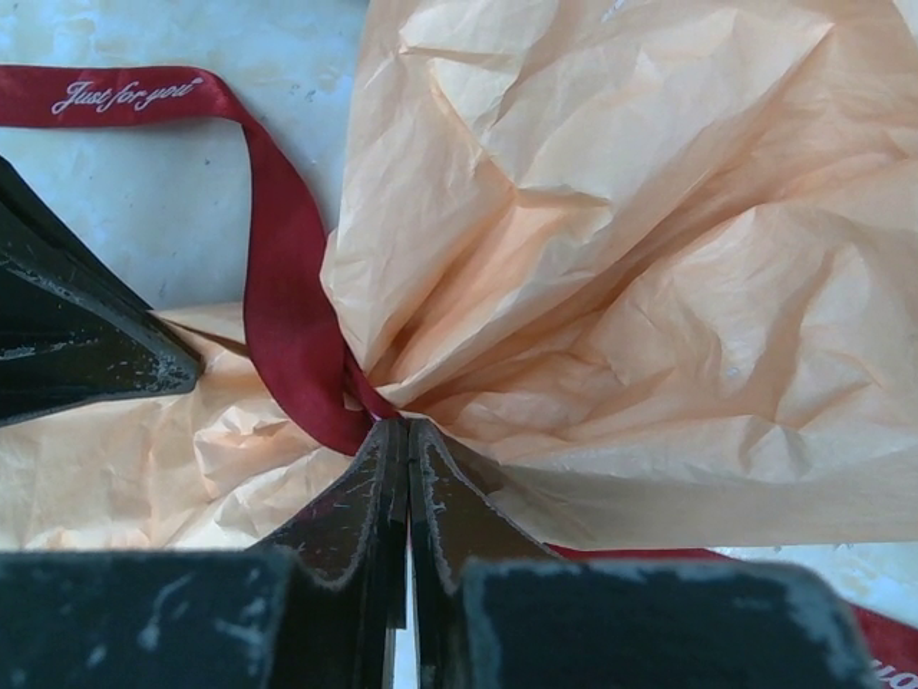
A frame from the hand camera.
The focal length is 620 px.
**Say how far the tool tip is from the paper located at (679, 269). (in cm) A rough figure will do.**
8 centimeters

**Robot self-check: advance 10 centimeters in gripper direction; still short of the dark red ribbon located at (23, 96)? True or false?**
true

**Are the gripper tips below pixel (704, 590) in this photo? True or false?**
false

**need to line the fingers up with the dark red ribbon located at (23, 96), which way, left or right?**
left

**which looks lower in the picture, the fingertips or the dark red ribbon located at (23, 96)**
the fingertips

